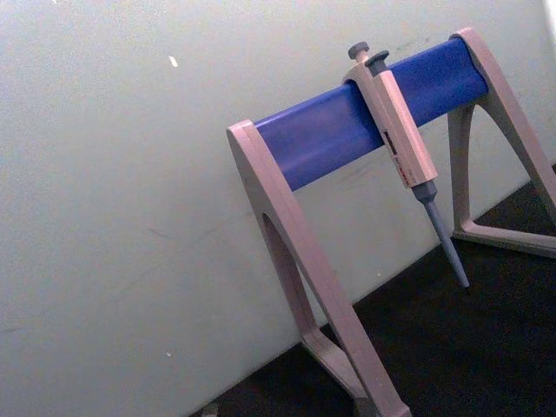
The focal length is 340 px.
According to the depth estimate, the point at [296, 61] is 39.9 centimeters from the camera.
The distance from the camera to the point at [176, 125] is 36.3 centimeters.
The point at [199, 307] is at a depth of 38.5 centimeters.
